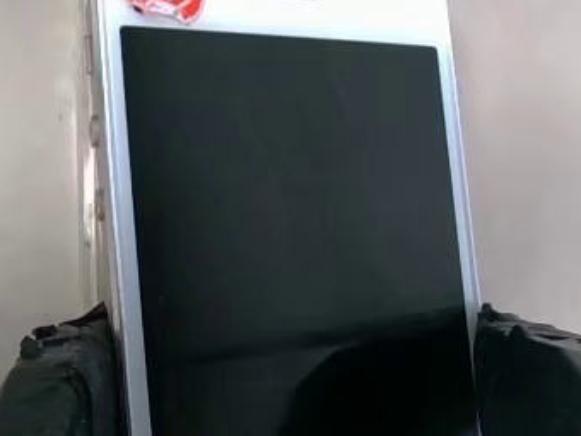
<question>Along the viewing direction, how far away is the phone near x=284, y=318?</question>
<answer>Roughly 9.1 centimeters</answer>
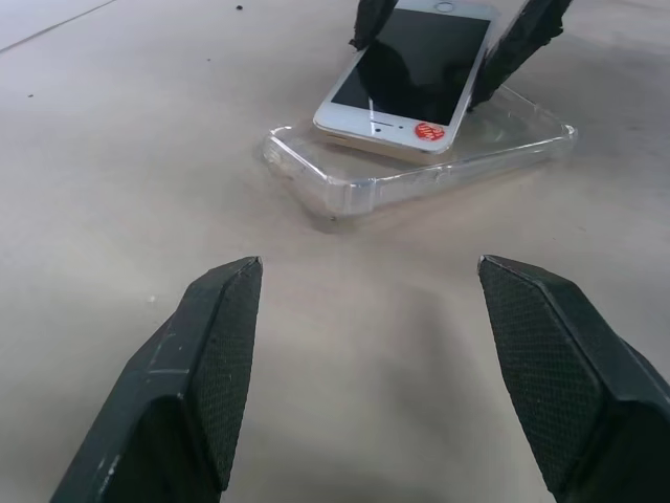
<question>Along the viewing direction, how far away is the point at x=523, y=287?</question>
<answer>Roughly 7.8 centimeters</answer>
